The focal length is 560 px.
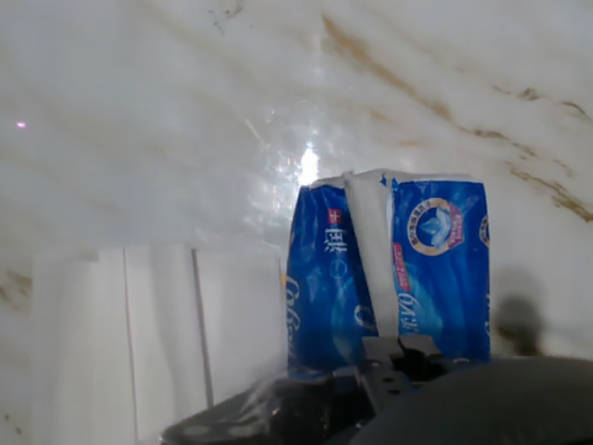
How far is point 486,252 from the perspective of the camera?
0.974 ft

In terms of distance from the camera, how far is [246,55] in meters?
0.336

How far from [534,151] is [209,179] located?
0.194 meters

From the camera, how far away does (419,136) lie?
33.3 cm

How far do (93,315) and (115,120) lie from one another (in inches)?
4.54

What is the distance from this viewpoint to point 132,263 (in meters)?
0.328

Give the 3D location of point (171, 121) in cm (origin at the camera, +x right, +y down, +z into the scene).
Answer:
(-7.5, -6.0, 33.5)

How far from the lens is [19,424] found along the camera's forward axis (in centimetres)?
32.6

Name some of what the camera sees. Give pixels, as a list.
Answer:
- pack (393, 278)
- napkin (368, 241)

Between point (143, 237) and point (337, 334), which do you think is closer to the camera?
point (337, 334)

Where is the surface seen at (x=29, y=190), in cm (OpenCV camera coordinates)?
(-15.8, -1.9, 33.2)

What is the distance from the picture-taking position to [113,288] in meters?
0.326

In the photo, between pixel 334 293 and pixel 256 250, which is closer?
pixel 334 293

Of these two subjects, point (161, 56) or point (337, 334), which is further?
point (161, 56)

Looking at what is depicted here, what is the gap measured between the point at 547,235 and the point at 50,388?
30.4cm

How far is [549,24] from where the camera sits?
1.100 ft

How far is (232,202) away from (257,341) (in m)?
0.084

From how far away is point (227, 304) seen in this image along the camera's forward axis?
0.329 metres
